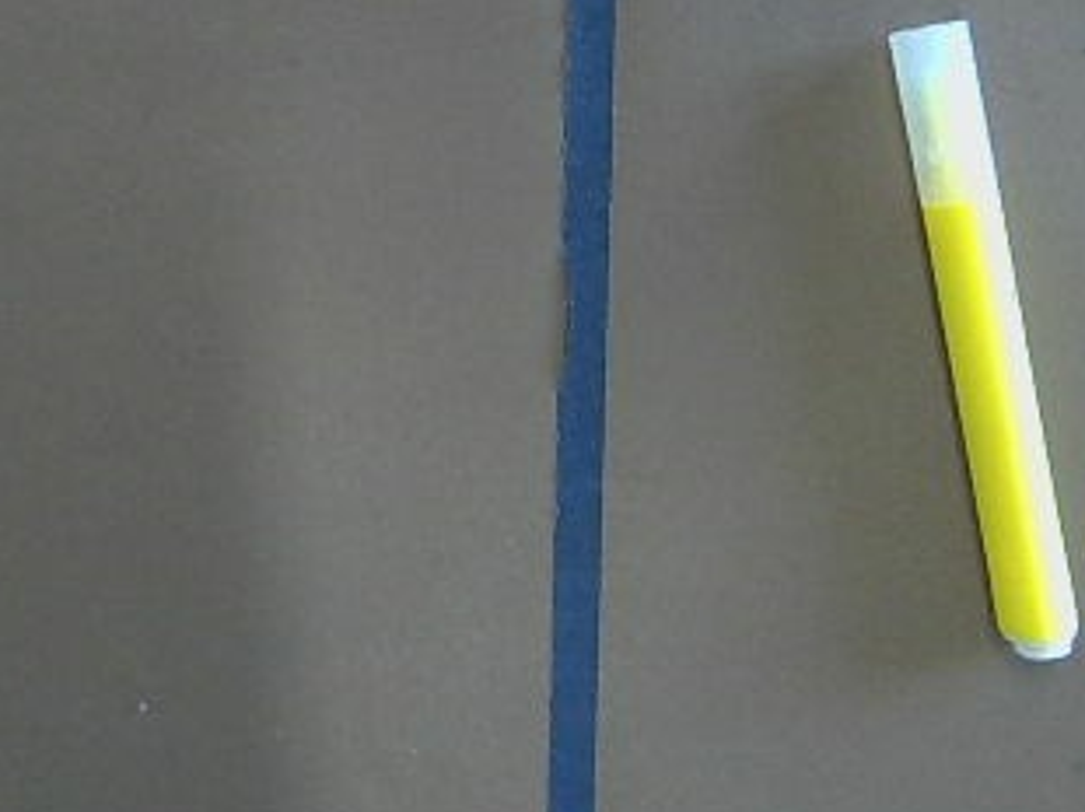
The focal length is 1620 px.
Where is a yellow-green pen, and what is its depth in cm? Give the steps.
Position in the image: (932, 57)
Edges: (927, 25), (1045, 658)
Size in pixels = √((1045 − 927)² + (658 − 25)²) = 644 px
Physical size ≈ 13.3 cm
Depth = focal length × physical size / size in pixels = 1620 × 13.3 / 644 = 33.5 cm
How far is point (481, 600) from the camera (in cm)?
34.5
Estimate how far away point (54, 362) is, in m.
0.345
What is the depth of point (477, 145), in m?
0.337
